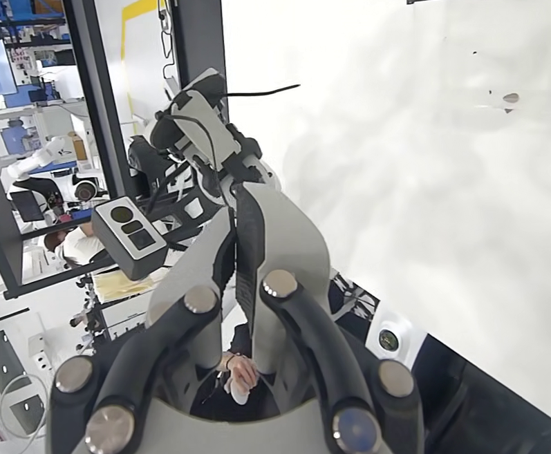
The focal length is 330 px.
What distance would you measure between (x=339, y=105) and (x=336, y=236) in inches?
6.80

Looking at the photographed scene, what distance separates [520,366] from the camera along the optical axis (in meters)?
0.31

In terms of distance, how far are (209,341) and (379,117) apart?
12.31 inches

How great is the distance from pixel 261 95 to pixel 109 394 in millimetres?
476

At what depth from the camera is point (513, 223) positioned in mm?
274

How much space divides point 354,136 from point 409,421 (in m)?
0.34

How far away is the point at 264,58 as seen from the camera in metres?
0.45

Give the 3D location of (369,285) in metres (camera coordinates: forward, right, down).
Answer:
(0.437, 0.112, 0.076)

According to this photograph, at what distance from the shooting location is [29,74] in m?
2.85

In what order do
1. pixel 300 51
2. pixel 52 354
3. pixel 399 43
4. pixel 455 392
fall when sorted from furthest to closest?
pixel 52 354 → pixel 455 392 → pixel 300 51 → pixel 399 43

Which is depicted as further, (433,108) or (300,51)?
(300,51)

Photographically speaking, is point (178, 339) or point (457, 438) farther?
point (457, 438)

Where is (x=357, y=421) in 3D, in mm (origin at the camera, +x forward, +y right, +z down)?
(62, 14, 34)

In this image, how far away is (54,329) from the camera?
13.043 feet

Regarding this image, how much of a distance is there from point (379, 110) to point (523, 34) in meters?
0.14

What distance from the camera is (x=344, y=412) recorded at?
0.06 meters

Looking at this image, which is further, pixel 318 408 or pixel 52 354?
pixel 52 354

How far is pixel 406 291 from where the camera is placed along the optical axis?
1.282 ft

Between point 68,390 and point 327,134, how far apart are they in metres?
0.38

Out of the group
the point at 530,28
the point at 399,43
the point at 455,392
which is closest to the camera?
the point at 530,28

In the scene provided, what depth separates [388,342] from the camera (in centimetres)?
70.3

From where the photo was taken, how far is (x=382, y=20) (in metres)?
0.29

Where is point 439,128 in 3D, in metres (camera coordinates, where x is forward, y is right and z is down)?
(0.294, 0.142, -0.084)
